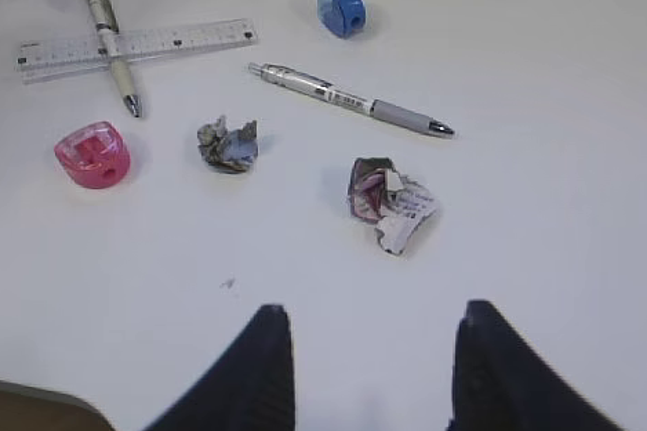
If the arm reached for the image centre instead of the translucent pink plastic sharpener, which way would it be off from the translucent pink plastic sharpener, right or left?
right
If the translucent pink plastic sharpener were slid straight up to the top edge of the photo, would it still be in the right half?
no
